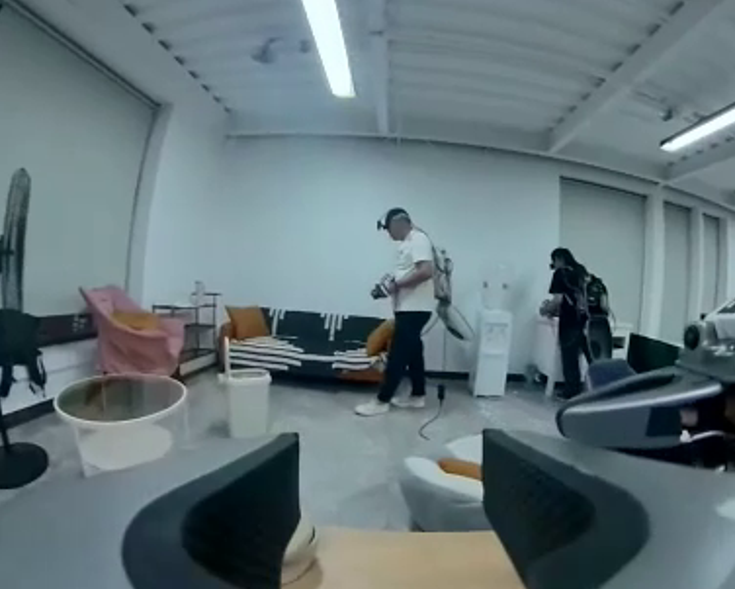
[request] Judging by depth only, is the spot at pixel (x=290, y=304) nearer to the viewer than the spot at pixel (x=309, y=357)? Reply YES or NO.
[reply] NO
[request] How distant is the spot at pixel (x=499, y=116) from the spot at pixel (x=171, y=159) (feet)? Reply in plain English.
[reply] About 11.2ft.
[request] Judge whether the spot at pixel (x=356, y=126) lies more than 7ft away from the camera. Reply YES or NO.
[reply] YES
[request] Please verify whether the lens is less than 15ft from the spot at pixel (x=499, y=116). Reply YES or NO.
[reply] YES
